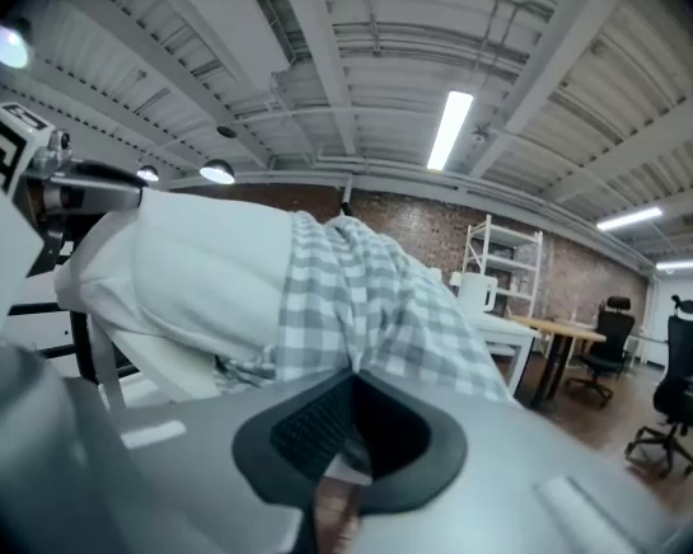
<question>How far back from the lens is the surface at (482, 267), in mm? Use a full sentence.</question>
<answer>The surface at (482, 267) sits 2152 mm from the camera.</answer>
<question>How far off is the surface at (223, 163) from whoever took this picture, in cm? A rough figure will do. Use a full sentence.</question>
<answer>The range from the camera to the surface at (223, 163) is 218 cm.</answer>
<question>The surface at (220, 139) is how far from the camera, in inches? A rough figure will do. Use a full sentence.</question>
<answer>The distance from the camera to the surface at (220, 139) is 113 in.</answer>
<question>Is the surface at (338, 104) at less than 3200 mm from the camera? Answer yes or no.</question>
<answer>Yes.</answer>
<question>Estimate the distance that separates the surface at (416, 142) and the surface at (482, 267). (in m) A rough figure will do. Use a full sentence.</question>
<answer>The 3D distance between the surface at (416, 142) and the surface at (482, 267) comes to 2.00 m.</answer>
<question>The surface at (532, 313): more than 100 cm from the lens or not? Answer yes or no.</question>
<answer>Yes.</answer>
